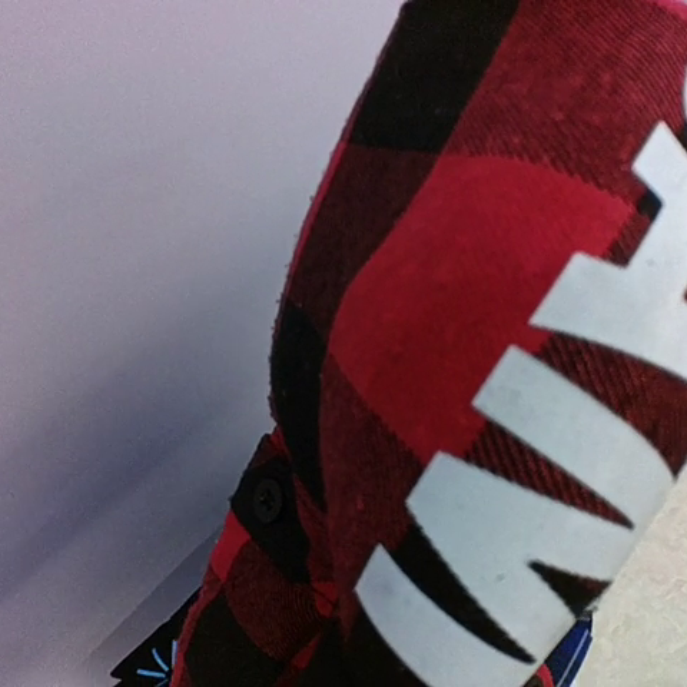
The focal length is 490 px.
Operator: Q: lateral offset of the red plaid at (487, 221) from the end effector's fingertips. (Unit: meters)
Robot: 0.009 meters right.
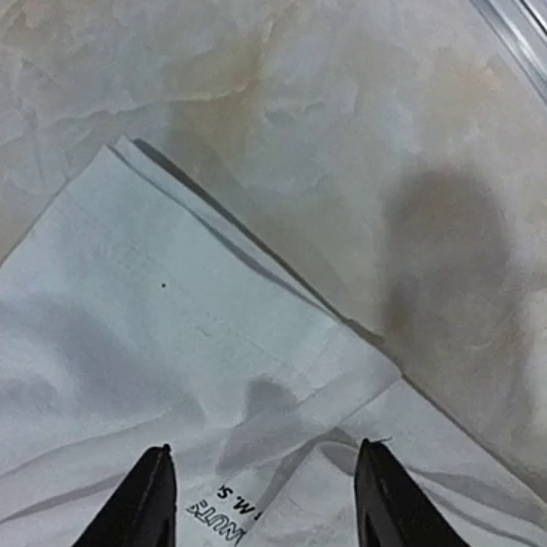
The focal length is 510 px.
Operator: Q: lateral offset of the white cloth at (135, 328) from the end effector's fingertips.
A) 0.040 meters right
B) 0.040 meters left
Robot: B
